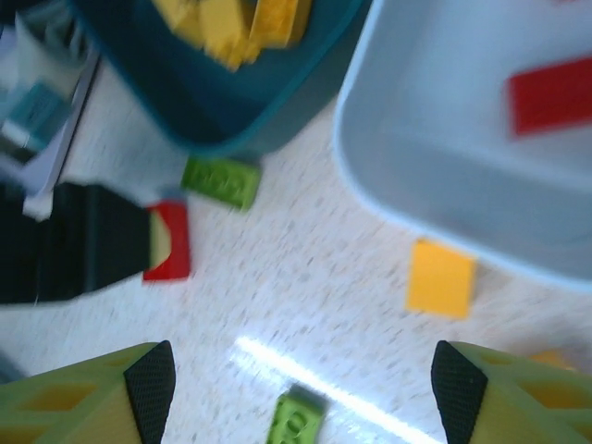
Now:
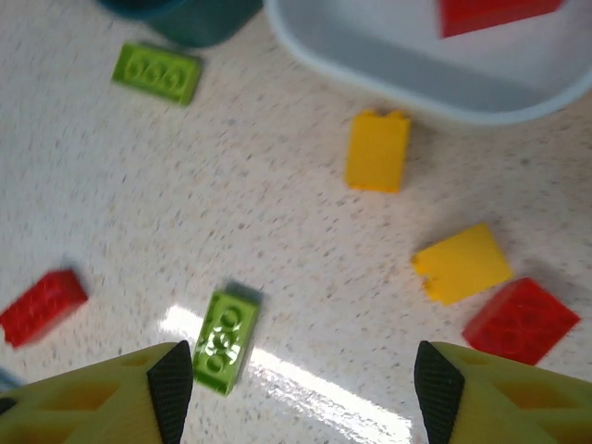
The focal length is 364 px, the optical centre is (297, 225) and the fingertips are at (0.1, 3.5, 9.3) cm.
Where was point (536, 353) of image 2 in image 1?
out of view
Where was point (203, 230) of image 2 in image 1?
[267, 330]
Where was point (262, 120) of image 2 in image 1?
[321, 225]
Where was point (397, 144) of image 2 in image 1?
[462, 266]
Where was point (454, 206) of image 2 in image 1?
[531, 328]
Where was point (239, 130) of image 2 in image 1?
[299, 234]
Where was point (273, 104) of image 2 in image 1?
[331, 209]
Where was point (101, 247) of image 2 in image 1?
[175, 337]
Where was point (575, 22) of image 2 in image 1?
out of view
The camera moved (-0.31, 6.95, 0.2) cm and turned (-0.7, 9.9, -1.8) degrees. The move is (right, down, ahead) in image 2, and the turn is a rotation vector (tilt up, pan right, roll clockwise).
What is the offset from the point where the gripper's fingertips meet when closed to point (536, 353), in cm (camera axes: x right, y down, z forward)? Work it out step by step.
In image 1: out of view, so can't triangulate
Estimated depth ~ 18.5 cm
Right of the camera ~ 12.3 cm
Down from the camera ~ 6.6 cm
Offset = (right, down, depth) - fingertips = (12.3, 6.6, 18.5) - (0.1, 3.5, 9.3) = (12.2, 3.1, 9.2) cm
Between the fingers? no
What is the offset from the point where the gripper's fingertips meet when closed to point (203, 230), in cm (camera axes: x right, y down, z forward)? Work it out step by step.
In image 1: (267, 330)
Lens distortion: small
With the camera's turn undone = (267, 330) rotated by (0.7, -9.9, 1.8) degrees = (199, 326)
Disparity in y = 326 - 230 = 96 px
Pixels from centre = 326 - 225 = 101 px
Depth = (focal length * move down - pixels from centre * move ahead) / disparity = (364 * 6.95 - 101 * 0.2) / 96 = (2529.8 - 20.2) / 96 = 2509.6 / 96 = 26.1 cm
Right of the camera = (x - centre x) * depth / focal length = (203 - 297) * 26.1 / 364 = -6.7 cm
Down from the camera = (y - centre y) * depth / focal length = (230 - 225) * 26.1 / 364 = 0.4 cm
Offset = (right, down, depth) - fingertips = (-6.7, 0.4, 26.1) - (0.1, 3.5, 9.3) = (-6.8, -3.1, 16.8) cm
Between the fingers? no
